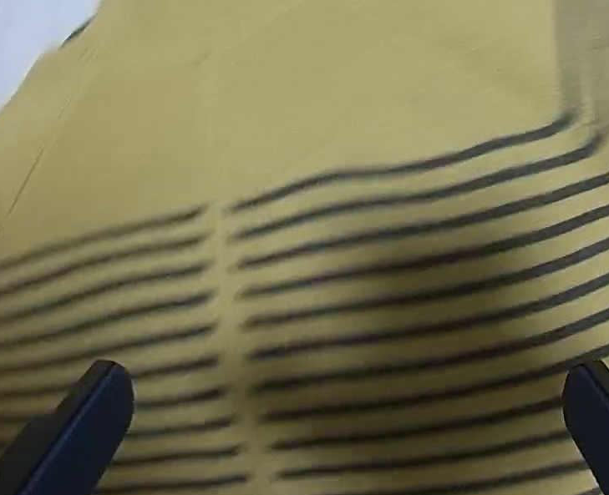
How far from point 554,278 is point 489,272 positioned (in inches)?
1.41

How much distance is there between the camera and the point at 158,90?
13.84 inches

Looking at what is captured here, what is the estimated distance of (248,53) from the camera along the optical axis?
336mm

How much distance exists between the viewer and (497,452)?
0.237 metres

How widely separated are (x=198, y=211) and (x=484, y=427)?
21.1 cm

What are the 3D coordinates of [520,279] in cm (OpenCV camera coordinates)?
(11.3, 1.8, 25.5)

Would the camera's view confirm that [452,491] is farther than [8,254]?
No

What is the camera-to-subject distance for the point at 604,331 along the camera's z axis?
0.774 ft

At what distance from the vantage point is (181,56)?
0.346 m

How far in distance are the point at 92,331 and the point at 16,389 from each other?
83 millimetres

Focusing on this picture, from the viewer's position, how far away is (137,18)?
356 millimetres

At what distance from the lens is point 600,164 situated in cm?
25.6

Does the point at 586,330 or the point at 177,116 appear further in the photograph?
the point at 177,116

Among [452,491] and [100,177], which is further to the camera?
[100,177]

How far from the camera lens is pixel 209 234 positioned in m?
0.315

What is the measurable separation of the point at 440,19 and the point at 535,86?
75mm

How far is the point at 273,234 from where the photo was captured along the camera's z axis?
11.97 inches

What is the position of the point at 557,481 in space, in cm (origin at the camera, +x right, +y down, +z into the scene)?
(12.8, 12.4, 22.5)

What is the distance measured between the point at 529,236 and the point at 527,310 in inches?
1.59

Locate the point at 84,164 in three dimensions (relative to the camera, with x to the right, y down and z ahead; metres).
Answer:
(-0.163, -0.059, 0.355)

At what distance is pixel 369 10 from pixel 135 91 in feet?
0.587
